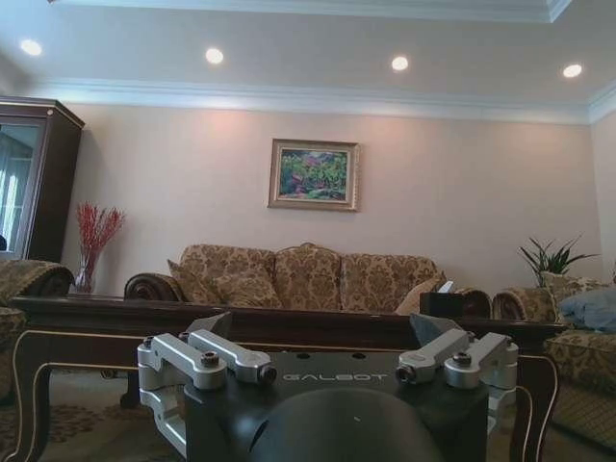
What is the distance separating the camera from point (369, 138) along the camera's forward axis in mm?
3545

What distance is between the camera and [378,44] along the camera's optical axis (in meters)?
2.941

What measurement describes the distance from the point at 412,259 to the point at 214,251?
160.4 cm

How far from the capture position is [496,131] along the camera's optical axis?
3.558 meters

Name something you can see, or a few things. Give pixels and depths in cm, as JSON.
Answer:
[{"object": "green plant", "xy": [551, 261], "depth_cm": 303.4}, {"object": "black box", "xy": [442, 303], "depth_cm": 135.4}, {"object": "table", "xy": [116, 322], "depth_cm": 117.1}, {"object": "sofa", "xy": [308, 277], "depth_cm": 298.7}]

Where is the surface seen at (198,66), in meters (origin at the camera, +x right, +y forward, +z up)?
(-0.932, 3.333, 1.486)

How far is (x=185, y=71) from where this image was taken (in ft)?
11.245

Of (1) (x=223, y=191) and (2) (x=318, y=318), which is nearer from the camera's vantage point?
(2) (x=318, y=318)

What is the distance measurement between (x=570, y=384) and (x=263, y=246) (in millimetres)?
2372

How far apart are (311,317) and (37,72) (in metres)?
3.942

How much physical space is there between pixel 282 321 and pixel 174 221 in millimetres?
2522

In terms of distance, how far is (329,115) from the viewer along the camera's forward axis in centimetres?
359.2

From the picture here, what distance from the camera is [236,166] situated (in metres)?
3.493

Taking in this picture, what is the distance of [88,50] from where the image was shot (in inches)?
125.18

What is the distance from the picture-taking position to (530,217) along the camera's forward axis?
133.63 inches

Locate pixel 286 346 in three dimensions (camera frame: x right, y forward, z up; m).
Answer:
(-0.052, 1.146, -0.342)

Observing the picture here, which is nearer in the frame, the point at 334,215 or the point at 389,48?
the point at 389,48

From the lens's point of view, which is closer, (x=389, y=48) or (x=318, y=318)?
(x=318, y=318)
